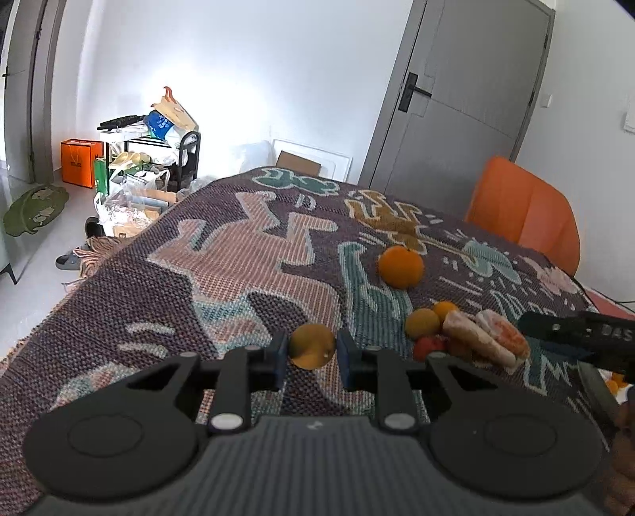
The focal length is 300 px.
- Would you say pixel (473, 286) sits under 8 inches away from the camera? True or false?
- False
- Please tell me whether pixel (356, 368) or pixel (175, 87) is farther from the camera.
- Pixel (175, 87)
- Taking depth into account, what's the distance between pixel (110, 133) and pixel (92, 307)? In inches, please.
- 72.6 inches
